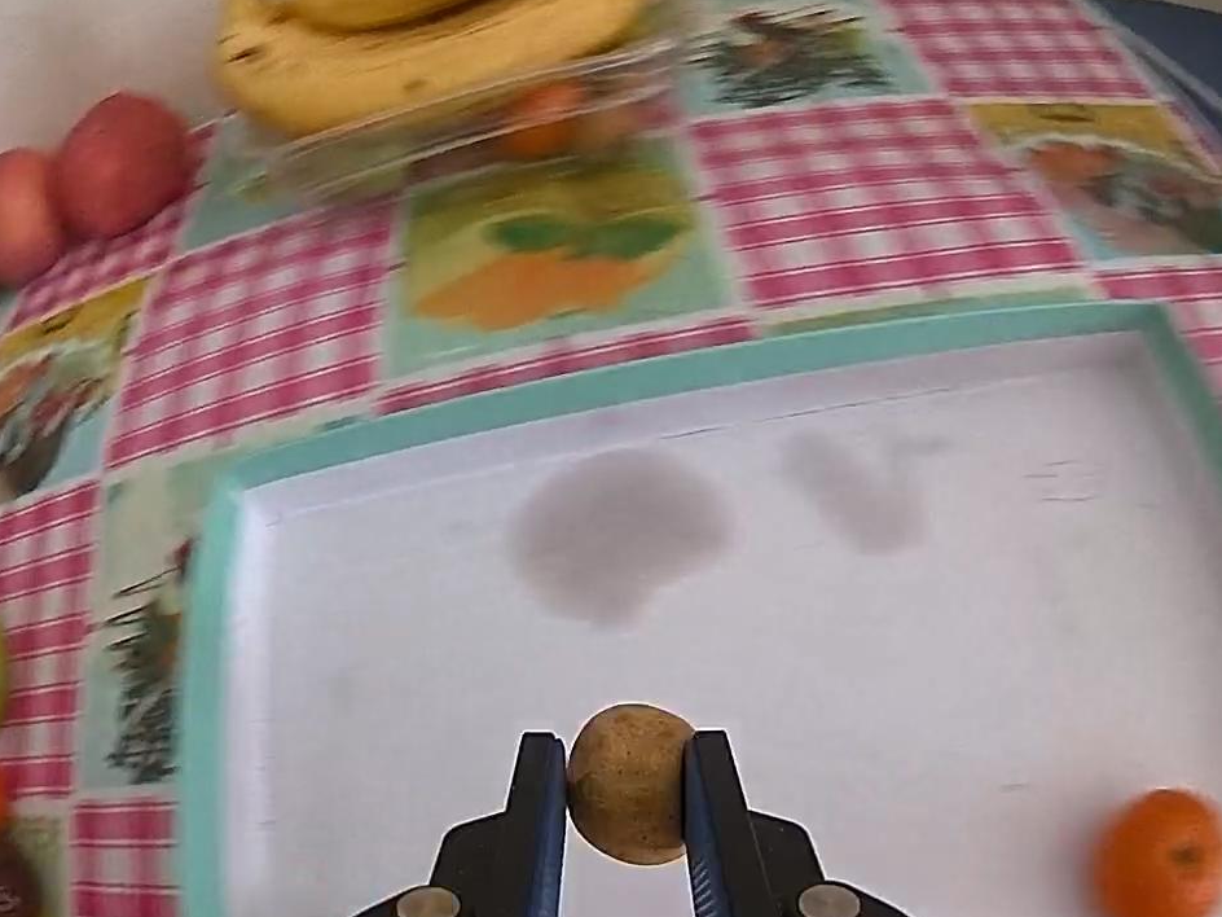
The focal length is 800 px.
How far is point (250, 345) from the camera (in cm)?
27.3
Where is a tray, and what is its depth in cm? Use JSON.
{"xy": [966, 570], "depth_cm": 19.7}
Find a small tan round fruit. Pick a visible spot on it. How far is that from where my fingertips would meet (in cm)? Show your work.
Where the fingertips would meet: at (620, 771), depth ≈ 12.9 cm
Small tan round fruit: at (628, 751), depth ≈ 11.5 cm
Ahead = object depth - fingertip depth = 11.5 - 12.9 = -1.4 cm
Right of the fingertips ≈ 0.1 cm
Down from the fingertips ≈ -0.7 cm
Straight-line distance = sqrt(ahead^2 + right^2 + down^2) = sqrt((-1.4)^2 + 0.1^2 + (-0.7)^2) = 1.6 cm
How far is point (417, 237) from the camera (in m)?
0.284
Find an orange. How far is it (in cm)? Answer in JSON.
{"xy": [1168, 858], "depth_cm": 13.4}
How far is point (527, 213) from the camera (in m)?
0.280
